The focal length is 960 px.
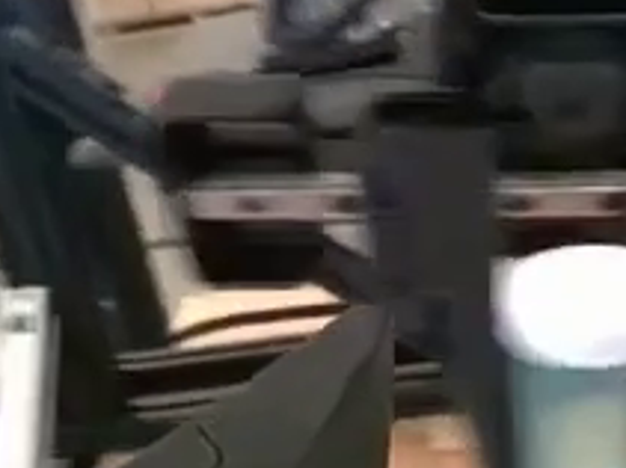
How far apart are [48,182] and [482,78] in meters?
0.349

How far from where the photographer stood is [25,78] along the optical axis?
1.600 feet

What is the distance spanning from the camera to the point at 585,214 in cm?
21.1

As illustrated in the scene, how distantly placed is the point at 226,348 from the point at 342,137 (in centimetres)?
39.7

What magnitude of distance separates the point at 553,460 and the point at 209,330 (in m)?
0.513

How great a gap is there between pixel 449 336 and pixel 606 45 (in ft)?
0.235

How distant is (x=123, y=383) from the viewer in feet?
1.886

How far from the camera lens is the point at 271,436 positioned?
0.244 feet

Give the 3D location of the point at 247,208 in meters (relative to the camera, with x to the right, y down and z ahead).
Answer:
(-0.014, -0.006, 0.227)

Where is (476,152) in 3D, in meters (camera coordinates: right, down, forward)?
(0.033, -0.016, 0.188)

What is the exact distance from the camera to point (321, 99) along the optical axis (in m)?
0.225

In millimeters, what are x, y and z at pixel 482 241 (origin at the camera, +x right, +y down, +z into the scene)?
(33, 1, 185)

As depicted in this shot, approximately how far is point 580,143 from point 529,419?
74 millimetres

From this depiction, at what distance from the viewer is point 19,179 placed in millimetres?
508

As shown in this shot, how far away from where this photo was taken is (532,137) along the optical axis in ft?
0.675

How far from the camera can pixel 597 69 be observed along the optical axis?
0.199 meters

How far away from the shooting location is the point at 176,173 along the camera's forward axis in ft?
0.726

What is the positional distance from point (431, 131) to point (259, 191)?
4.7 cm
